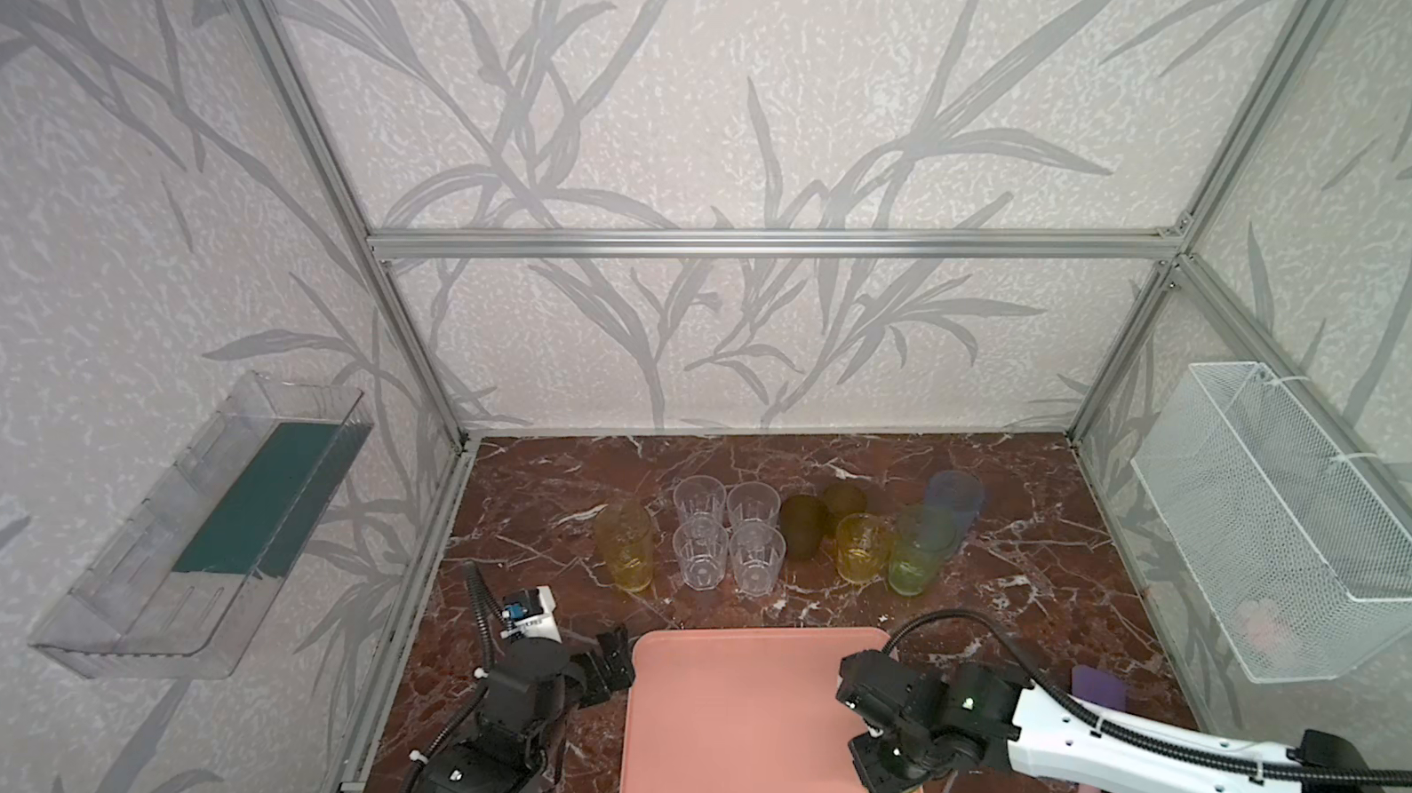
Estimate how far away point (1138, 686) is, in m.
0.926
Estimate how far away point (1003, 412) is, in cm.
126.3
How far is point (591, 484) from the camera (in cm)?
116.1
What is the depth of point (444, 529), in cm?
112.5
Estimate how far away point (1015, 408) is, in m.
1.256
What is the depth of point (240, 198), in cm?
75.3
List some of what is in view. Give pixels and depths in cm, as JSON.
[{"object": "yellow tall glass", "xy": [621, 527], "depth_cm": 108.6}, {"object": "blue frosted plastic cup", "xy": [949, 497], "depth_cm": 100.4}]
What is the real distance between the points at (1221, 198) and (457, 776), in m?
1.159
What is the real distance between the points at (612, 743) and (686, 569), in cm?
28.1
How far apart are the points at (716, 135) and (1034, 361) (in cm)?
68.0
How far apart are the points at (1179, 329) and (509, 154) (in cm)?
102.5
